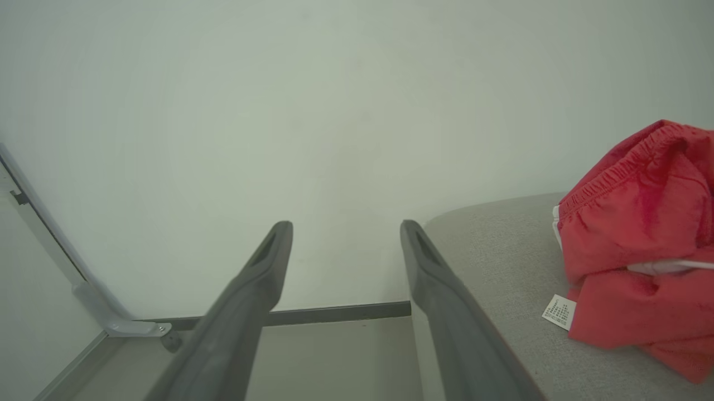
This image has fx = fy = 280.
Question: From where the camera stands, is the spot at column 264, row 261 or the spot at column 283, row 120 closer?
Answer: the spot at column 264, row 261

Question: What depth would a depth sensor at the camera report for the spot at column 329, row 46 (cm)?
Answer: ~44.2 cm

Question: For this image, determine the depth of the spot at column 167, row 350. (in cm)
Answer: ~76.1 cm

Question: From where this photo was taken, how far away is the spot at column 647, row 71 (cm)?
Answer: ~40.8 cm

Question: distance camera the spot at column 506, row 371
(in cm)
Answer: ~5.5 cm

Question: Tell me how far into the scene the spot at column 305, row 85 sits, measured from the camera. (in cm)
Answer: ~47.5 cm

